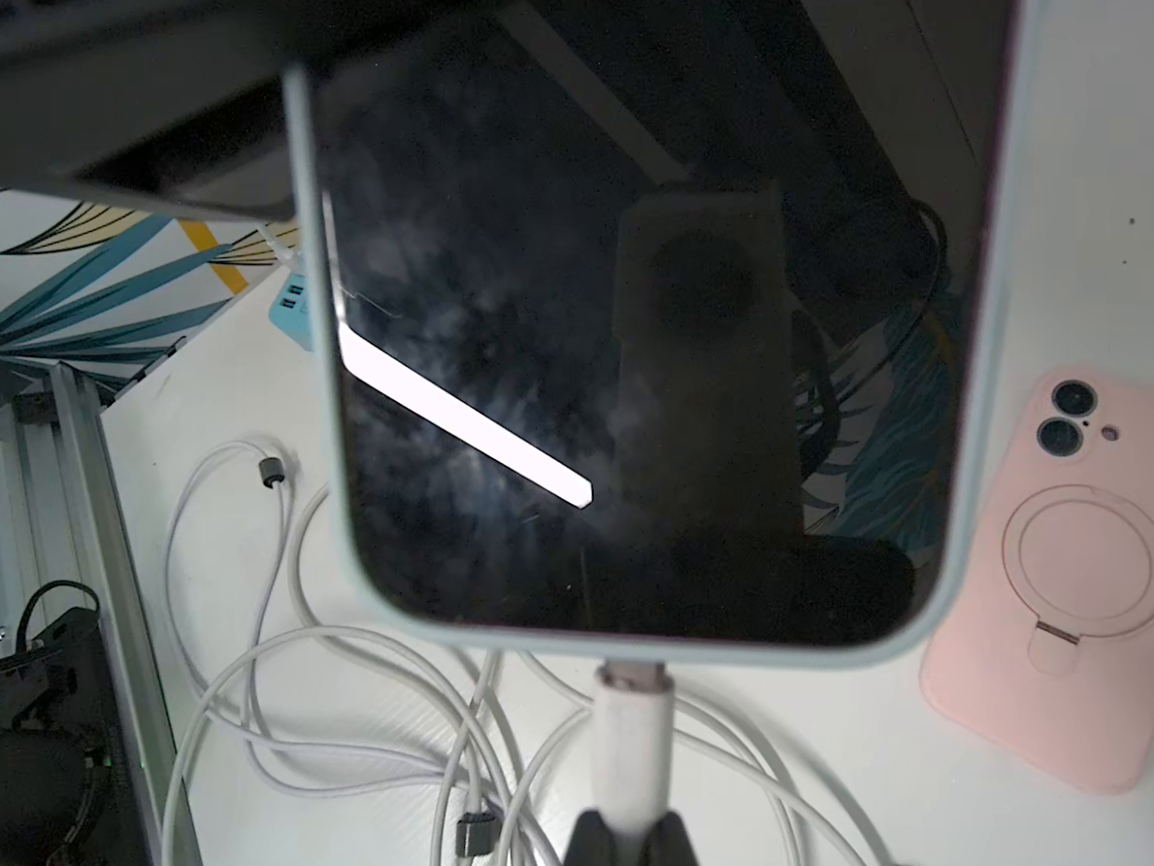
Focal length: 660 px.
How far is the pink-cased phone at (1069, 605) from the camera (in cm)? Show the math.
True size ≈ 15.3 cm
Opposite edges: (1020, 755), (1143, 385)
Apparent size = √((1143 − 1020)² + (755 − 385)²) = 390 px
Distance from the camera = focal length × true size / apparent size = 660 × 15.3 / 390 = 25.9 cm
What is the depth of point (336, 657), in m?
0.352
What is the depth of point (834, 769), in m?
0.268
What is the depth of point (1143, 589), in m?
0.251
